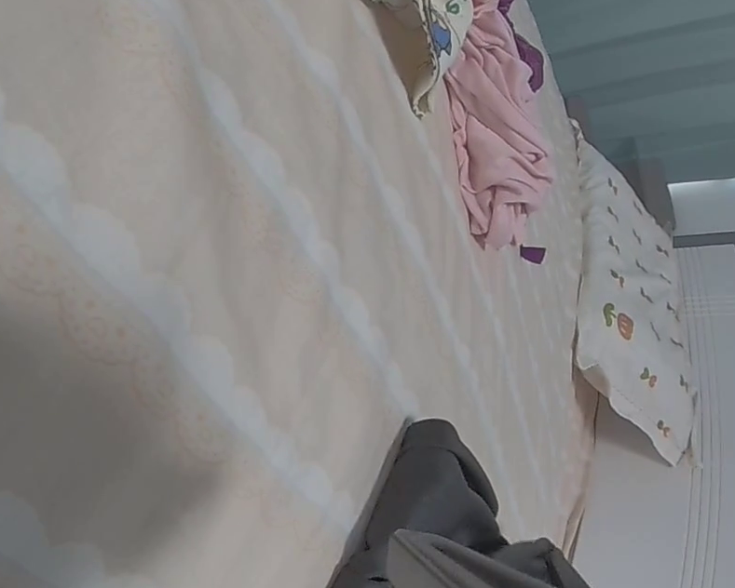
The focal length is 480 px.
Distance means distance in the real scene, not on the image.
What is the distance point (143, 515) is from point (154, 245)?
0.085m

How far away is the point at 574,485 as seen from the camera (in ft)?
3.097

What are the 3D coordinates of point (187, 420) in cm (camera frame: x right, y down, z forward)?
(-5.6, 4.1, 14.6)

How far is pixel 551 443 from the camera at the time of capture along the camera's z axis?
721 millimetres

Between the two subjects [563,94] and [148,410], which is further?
[563,94]

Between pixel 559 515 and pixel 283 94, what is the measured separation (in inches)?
35.26

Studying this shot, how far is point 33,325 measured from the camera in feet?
0.330

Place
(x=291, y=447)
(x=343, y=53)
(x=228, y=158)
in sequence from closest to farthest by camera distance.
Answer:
(x=228, y=158)
(x=291, y=447)
(x=343, y=53)

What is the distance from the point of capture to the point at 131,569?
0.122 metres

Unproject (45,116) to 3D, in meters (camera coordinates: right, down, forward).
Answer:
(-0.082, -0.050, 0.106)

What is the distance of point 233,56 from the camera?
175mm

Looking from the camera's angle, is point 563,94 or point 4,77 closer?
point 4,77

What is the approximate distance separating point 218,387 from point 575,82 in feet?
5.635

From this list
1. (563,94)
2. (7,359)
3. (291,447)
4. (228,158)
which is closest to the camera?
(7,359)

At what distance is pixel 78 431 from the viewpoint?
0.110m

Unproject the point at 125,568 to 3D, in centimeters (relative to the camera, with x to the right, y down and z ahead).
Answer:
(-6.6, 8.5, 12.0)

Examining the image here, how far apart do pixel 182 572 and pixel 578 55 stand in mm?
1727

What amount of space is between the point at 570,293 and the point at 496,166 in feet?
1.808

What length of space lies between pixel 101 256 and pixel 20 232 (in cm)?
2.5

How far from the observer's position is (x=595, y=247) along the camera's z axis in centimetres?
100.8

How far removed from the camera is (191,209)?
150 mm

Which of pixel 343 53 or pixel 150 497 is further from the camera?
pixel 343 53

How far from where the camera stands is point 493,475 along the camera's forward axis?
18.02 inches
